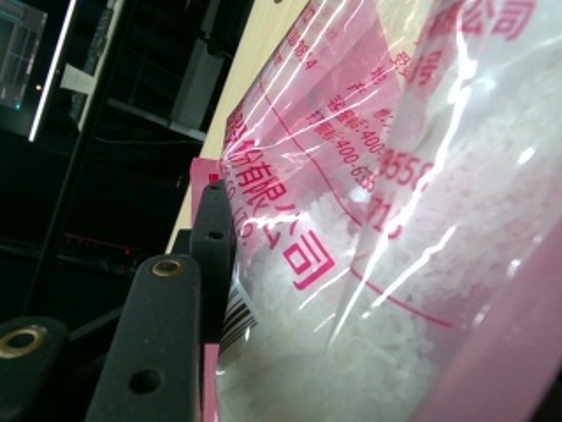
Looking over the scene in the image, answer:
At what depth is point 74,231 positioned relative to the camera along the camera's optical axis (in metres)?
1.54

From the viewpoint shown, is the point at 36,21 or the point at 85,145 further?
the point at 36,21

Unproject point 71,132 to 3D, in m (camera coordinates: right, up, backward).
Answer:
(-0.880, 0.328, -1.534)

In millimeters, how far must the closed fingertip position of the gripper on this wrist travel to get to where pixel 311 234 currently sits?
24

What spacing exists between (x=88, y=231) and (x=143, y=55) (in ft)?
2.65

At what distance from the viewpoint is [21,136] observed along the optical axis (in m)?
1.44

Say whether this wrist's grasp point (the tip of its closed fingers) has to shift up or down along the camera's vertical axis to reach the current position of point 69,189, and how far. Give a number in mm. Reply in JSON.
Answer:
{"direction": "up", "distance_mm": 66}

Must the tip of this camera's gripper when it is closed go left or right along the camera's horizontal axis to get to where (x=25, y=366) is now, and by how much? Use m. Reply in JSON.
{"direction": "left", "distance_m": 0.038}

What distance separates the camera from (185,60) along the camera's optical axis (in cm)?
174.4

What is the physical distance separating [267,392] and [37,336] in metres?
0.04

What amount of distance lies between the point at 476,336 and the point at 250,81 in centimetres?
45.0

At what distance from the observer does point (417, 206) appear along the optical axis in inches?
2.52

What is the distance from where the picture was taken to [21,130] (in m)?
1.42

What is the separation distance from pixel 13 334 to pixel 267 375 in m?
0.05

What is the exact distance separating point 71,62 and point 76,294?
0.92 m

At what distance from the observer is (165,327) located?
2.32 inches

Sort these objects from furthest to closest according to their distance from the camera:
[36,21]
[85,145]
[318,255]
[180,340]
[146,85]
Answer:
[146,85]
[36,21]
[85,145]
[318,255]
[180,340]

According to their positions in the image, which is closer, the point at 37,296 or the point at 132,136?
the point at 37,296

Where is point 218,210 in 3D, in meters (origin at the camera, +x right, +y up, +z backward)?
(-0.017, 0.000, -0.105)

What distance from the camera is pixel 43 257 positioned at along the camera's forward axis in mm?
1114

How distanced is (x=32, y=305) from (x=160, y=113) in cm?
92.5

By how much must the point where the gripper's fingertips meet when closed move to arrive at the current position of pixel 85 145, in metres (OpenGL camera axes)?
(-0.572, 0.194, -0.957)

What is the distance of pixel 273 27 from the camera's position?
451mm

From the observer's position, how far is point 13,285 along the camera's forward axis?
51.90 inches

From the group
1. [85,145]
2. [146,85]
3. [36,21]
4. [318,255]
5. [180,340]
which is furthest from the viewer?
[146,85]

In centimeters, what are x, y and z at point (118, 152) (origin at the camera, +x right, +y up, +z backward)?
(-69.3, 25.1, -157.9)

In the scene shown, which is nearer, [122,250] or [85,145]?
[85,145]
